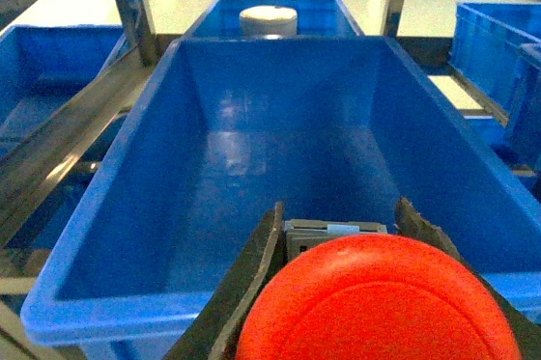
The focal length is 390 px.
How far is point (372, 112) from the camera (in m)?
0.693
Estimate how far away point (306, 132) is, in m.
0.704
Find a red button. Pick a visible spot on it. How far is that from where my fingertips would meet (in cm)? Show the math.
Where the fingertips would meet: pixel (336, 224), depth ~ 10.0 cm
Red button: pixel (379, 307), depth ~ 5.7 cm
Ahead = object depth - fingertip depth = 5.7 - 10.0 = -4.3 cm
Right of the fingertips ~ 0.3 cm
Down from the fingertips ~ 0.3 cm
Distance = sqrt(ahead**2 + right**2 + down**2) = sqrt((-4.3)**2 + 0.3**2 + 0.3**2) = 4.3 cm
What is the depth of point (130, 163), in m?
0.363
